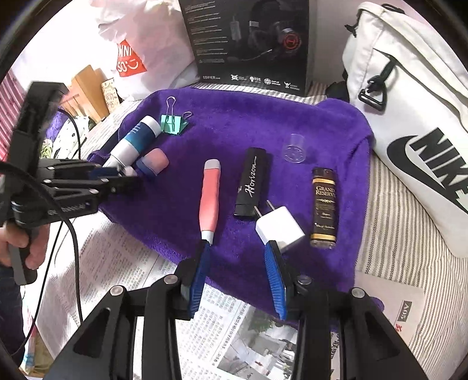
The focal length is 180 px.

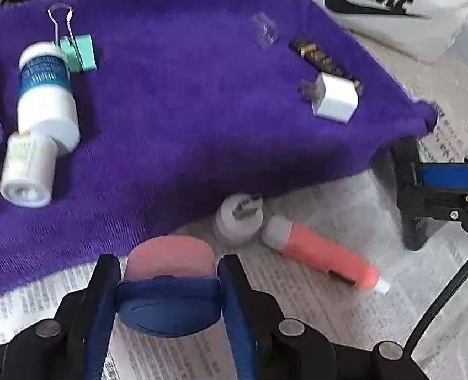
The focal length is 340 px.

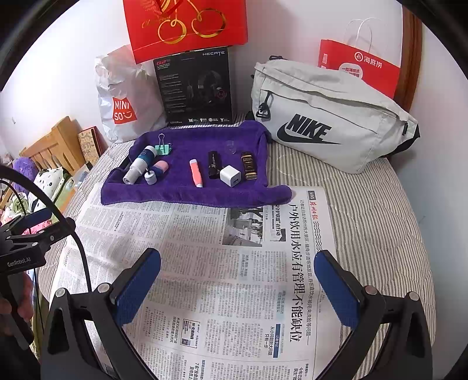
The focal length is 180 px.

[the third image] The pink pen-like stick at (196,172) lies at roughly 0.346 metres from the camera.
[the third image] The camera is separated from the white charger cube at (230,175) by 0.316 metres.
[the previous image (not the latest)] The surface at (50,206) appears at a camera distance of 0.133 metres.
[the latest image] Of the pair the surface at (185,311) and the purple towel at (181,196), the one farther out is the purple towel at (181,196).
